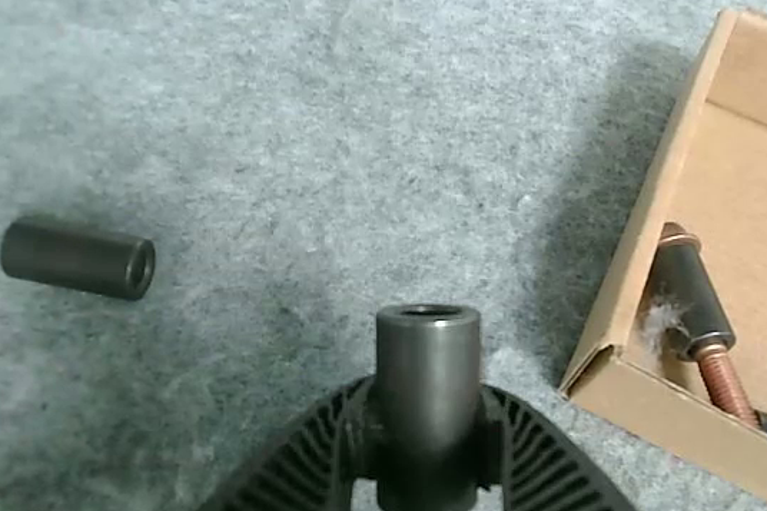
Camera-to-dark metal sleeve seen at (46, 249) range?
Approx. 168 mm
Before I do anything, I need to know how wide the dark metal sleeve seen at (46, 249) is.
Approx. 17 mm
